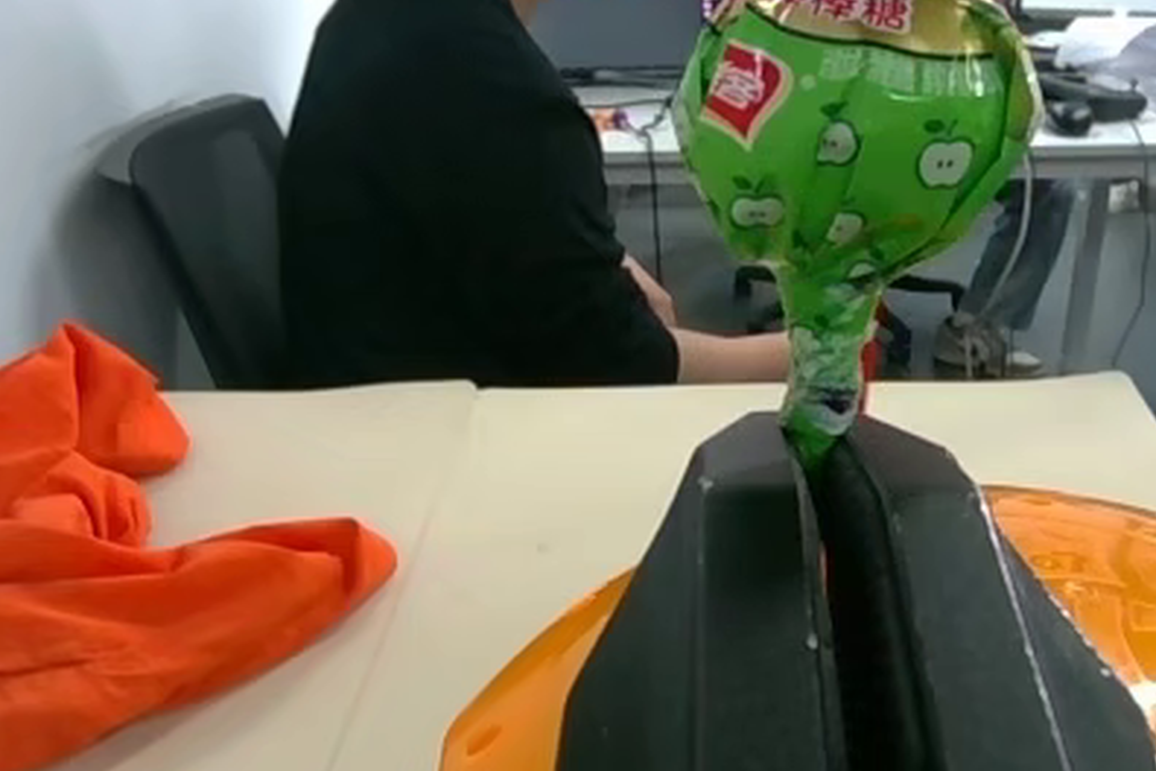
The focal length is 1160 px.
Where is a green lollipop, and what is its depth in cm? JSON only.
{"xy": [853, 112], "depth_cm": 9.1}
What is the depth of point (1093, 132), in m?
1.46
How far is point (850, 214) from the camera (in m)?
0.09
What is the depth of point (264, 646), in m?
0.49
